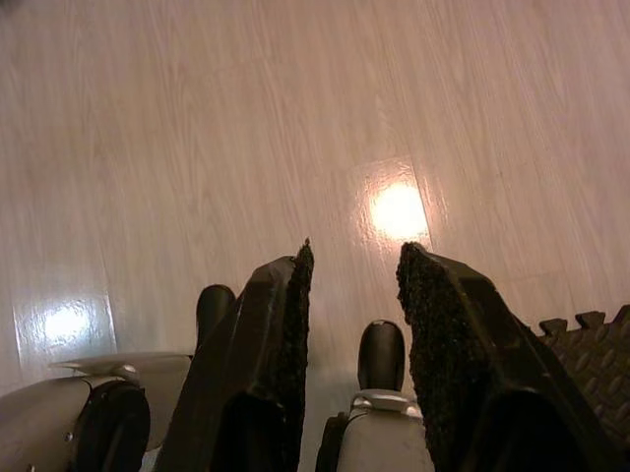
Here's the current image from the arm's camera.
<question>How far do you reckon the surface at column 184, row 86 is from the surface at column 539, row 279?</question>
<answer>Roughly 26.2 in.</answer>
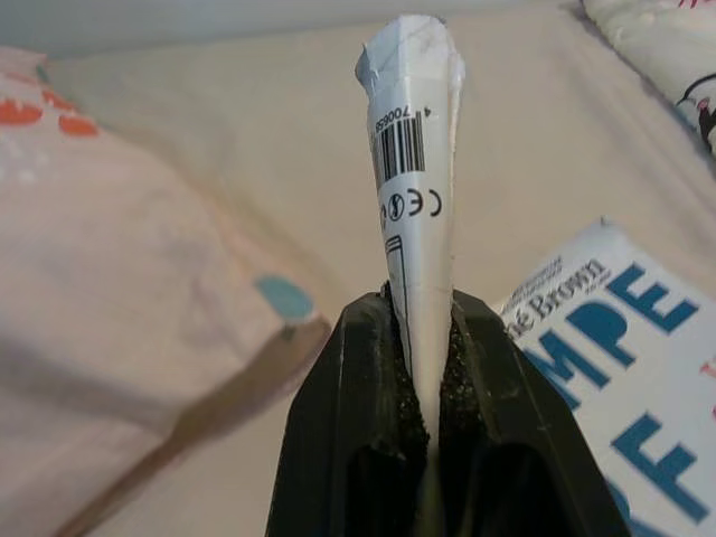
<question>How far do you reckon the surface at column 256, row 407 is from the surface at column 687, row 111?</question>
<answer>Roughly 16.7 in.</answer>
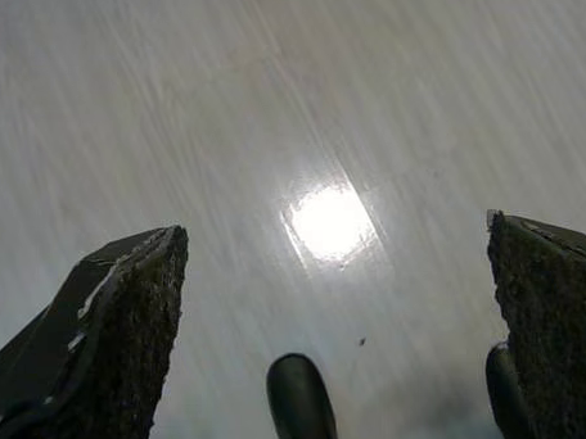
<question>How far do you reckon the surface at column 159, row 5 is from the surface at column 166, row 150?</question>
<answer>Roughly 8.1 in.</answer>
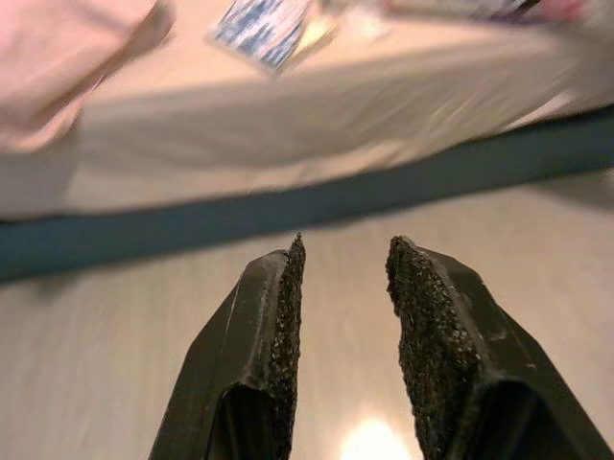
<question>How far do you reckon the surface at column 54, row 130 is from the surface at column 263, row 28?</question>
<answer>Roughly 14.1 in.</answer>
